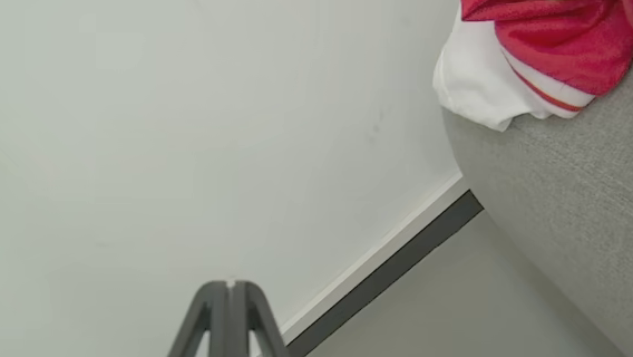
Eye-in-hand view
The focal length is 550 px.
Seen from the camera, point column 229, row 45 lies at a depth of 0.636 metres.
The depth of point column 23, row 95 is 0.606 metres.
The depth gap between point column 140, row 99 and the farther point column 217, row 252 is 0.104 metres.
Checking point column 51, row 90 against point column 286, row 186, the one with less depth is point column 51, row 90.
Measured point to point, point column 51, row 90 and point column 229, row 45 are 0.210 metres apart.
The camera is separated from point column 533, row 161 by 0.332 metres.
